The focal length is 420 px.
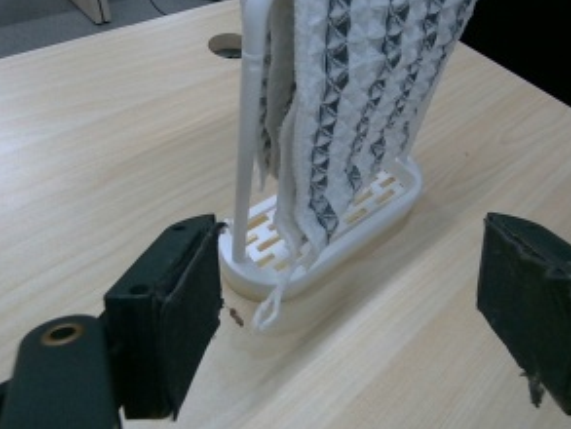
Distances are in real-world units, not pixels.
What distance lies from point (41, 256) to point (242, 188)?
15.2 centimetres

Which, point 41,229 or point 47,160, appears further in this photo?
point 47,160

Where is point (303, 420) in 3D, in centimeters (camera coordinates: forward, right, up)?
(22.4, 1.0, -10.9)

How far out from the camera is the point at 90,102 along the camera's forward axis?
1.187 feet

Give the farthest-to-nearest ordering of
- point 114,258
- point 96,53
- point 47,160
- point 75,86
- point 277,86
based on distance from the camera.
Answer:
point 96,53, point 75,86, point 47,160, point 114,258, point 277,86

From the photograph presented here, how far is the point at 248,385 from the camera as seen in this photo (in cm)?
23.2

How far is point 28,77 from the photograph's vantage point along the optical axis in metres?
0.37

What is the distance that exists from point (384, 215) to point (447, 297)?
0.07 m

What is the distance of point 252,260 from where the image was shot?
25.3cm

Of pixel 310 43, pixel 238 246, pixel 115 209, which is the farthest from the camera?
pixel 115 209

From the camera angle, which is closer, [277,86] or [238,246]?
[277,86]

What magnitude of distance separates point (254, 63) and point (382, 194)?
196 mm

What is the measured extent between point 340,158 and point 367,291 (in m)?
0.12

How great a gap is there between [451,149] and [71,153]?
31.8 cm

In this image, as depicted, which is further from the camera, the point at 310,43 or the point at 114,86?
the point at 114,86

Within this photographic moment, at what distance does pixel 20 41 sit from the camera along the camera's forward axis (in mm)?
1400

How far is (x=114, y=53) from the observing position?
1.340 feet

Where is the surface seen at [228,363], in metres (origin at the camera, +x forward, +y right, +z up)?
(0.239, -0.031, -0.083)

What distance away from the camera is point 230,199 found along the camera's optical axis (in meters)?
0.31

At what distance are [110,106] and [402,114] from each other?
0.25 m

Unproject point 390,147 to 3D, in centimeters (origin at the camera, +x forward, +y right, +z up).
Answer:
(25.0, 6.4, 4.1)

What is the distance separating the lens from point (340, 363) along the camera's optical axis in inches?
9.65

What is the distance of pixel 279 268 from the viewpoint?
266 mm
